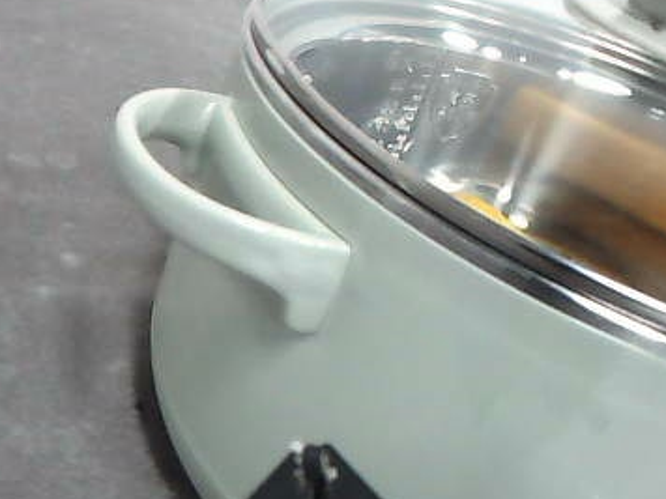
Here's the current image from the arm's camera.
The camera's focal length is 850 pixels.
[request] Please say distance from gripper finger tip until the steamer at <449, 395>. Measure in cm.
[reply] 6.1
